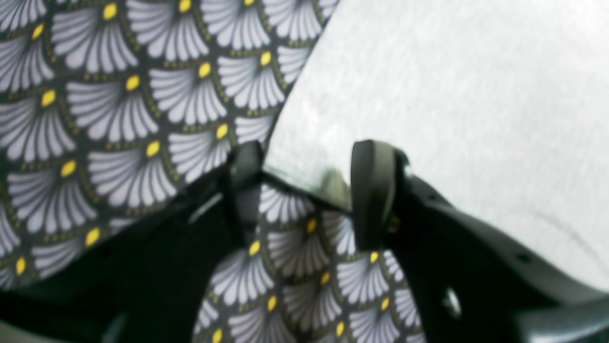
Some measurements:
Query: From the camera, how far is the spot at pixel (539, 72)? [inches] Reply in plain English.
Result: About 6.4 inches from the camera.
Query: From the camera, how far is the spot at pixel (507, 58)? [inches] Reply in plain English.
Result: About 6.1 inches from the camera.
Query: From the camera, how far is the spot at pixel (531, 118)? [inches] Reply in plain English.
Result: About 6.3 inches from the camera.
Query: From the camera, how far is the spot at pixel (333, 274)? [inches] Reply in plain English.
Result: About 4.8 inches from the camera.
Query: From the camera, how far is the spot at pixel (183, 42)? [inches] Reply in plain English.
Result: About 4.1 inches from the camera.
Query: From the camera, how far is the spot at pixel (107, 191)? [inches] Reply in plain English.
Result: About 3.8 inches from the camera.
